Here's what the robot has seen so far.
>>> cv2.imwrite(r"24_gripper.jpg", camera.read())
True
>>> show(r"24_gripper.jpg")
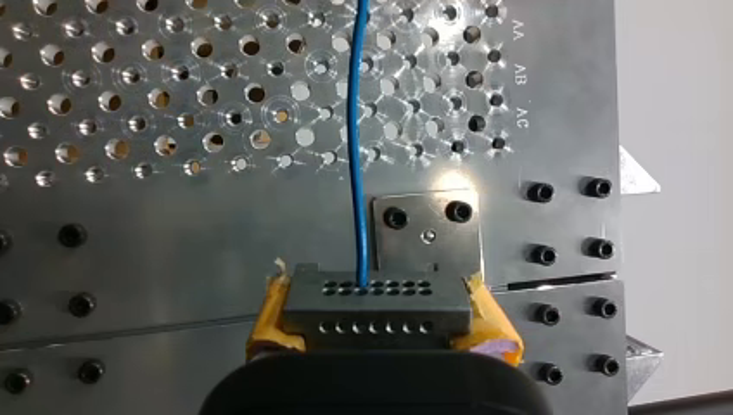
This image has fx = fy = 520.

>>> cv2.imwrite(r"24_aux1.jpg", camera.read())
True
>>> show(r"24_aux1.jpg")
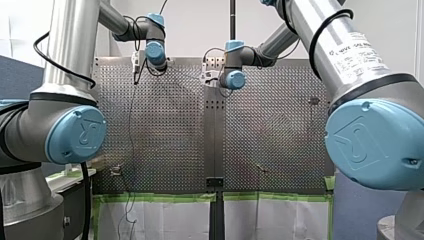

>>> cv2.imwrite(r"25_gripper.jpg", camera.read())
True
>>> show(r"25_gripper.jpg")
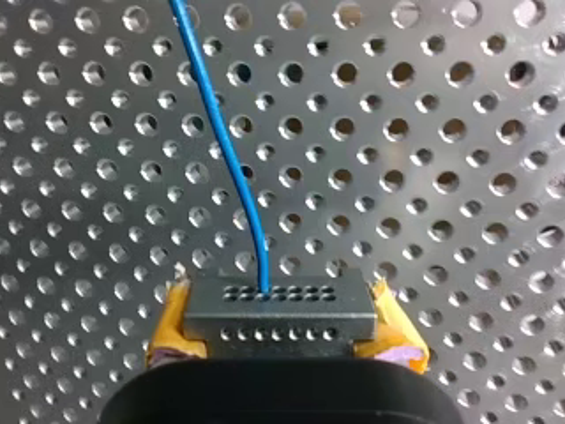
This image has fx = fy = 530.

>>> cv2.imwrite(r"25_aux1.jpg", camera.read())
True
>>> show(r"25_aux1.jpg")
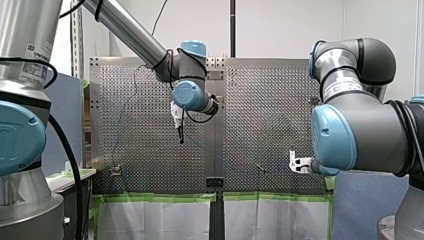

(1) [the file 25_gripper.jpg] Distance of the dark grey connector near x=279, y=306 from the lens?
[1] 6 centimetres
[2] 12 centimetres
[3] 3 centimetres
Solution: [2]
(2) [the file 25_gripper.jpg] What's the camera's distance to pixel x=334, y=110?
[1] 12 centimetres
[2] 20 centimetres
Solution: [2]
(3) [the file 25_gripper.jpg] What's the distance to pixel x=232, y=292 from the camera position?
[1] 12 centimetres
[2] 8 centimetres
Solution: [1]
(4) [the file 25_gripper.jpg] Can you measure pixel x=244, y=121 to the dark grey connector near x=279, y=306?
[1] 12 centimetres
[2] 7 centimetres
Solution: [1]
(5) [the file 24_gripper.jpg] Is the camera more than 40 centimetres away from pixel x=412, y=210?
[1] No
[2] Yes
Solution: [1]
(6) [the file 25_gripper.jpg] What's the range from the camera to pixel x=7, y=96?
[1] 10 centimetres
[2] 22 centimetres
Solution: [2]
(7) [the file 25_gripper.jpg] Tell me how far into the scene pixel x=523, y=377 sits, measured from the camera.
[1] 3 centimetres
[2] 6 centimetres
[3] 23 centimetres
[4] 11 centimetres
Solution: [3]
